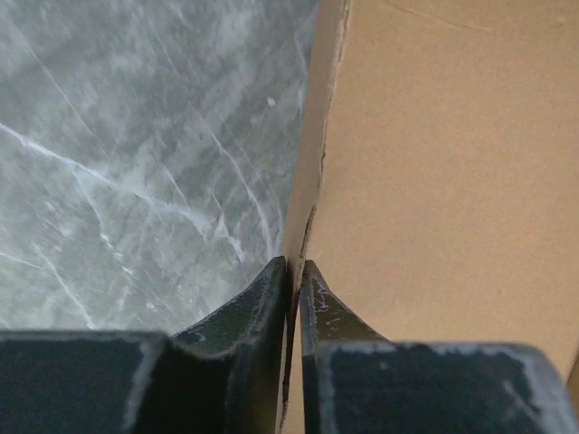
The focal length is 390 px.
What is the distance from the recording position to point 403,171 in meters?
0.172

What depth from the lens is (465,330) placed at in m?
0.203

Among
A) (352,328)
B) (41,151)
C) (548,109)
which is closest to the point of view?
(352,328)

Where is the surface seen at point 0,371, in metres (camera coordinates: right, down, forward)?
(-0.024, 0.013, 0.033)

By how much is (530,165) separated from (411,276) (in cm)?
7.8

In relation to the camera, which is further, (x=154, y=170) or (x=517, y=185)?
(x=517, y=185)

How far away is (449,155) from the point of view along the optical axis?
0.570 ft

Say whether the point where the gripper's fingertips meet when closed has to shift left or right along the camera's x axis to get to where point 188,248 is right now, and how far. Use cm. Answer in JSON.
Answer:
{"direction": "left", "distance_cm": 4.4}

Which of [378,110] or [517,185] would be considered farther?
[517,185]

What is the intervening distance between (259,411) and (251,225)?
10.4 centimetres

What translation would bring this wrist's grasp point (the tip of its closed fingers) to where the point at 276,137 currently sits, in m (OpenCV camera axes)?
(-0.007, -0.051, 0.010)

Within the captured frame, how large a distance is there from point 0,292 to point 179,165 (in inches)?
3.47

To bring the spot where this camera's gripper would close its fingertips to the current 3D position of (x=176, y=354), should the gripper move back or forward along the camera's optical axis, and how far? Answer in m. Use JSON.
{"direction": "back", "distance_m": 0.113}

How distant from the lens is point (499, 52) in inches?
6.43

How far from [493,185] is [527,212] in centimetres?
2.7

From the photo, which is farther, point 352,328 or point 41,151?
point 41,151

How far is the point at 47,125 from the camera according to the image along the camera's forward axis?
146 millimetres

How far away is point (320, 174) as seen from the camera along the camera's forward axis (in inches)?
6.58

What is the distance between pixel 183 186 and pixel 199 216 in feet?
0.045

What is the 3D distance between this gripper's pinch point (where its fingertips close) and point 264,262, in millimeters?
27

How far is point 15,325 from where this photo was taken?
165mm

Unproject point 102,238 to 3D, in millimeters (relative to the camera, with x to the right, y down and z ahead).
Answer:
(-75, 9, 160)

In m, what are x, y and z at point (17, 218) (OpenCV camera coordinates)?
(-0.104, 0.001, 0.154)

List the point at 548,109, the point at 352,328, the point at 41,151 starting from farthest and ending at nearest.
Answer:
the point at 548,109
the point at 41,151
the point at 352,328

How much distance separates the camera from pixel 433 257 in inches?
7.39

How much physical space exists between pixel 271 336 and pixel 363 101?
109mm

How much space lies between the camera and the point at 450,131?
17.0cm
